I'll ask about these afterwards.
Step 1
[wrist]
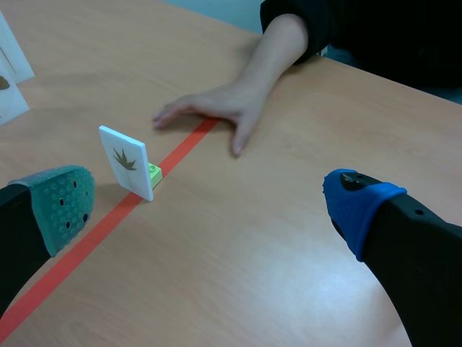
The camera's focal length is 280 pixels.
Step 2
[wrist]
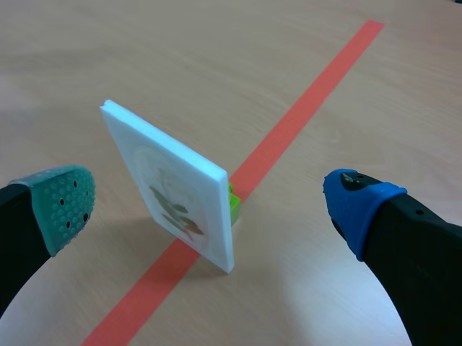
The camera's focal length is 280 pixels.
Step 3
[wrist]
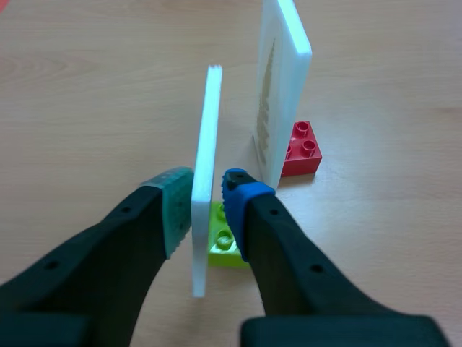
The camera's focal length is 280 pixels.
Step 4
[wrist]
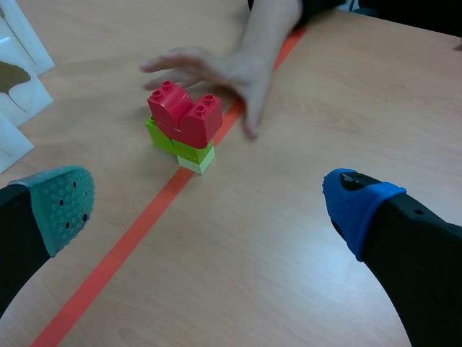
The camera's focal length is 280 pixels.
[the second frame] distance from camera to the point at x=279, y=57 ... 0.291 metres
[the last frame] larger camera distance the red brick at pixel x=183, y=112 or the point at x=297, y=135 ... the point at x=297, y=135
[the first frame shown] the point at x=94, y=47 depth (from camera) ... 0.555 metres
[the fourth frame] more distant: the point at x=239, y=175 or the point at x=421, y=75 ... the point at x=421, y=75
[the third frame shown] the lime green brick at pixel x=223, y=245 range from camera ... 0.158 metres
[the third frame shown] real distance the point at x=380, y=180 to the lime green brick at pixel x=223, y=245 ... 0.121 metres
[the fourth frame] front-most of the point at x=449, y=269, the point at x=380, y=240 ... the point at x=449, y=269
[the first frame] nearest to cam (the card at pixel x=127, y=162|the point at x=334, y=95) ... the card at pixel x=127, y=162
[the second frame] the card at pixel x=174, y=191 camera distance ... 0.127 metres
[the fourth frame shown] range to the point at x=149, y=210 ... 0.309 metres
